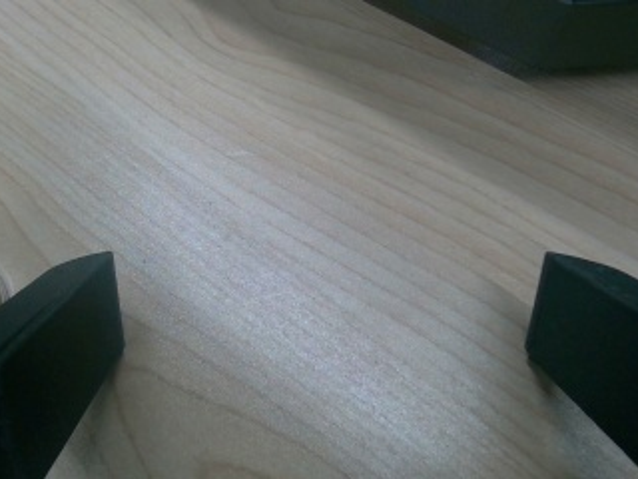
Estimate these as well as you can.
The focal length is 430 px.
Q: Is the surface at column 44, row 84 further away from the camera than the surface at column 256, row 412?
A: yes
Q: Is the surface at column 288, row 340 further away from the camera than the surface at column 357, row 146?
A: no
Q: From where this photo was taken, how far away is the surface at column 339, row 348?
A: About 11.1 cm.
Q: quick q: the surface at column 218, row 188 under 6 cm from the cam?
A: no
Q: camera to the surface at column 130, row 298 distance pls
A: It's 11.4 cm away.
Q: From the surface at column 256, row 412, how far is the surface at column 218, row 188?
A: 6.5 cm or so.
